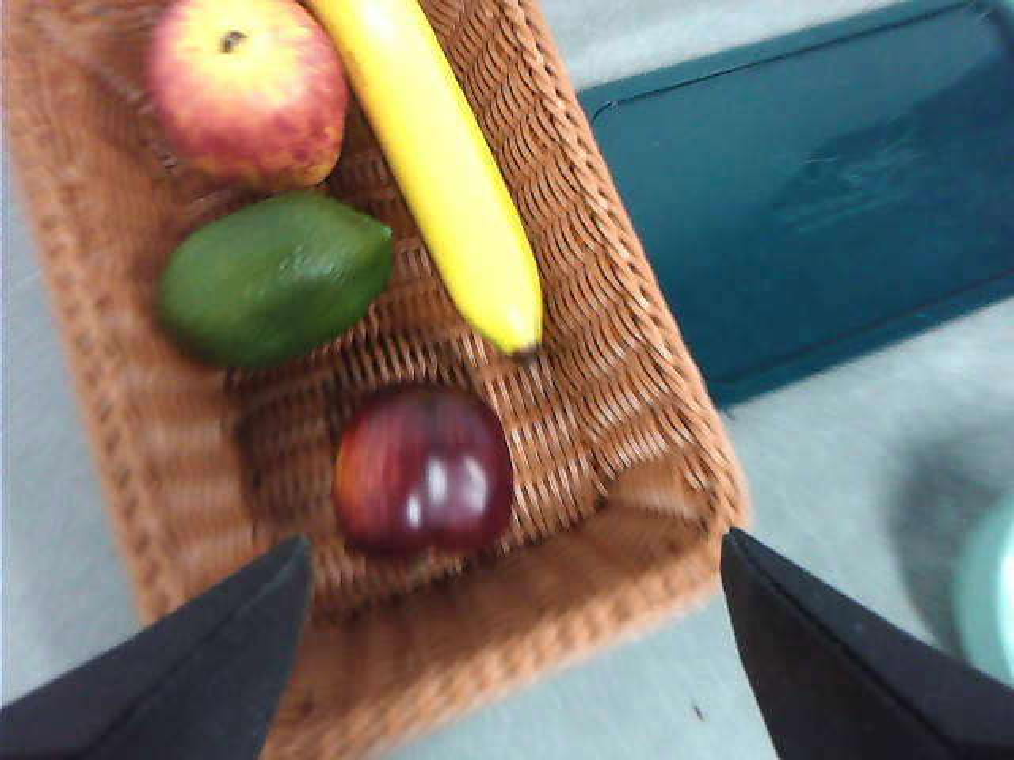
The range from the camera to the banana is 27.1 centimetres.
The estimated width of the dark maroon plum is 6.0 centimetres.
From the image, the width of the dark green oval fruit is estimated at 5.5 centimetres.
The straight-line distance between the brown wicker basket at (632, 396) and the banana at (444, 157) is 11.5 centimetres.
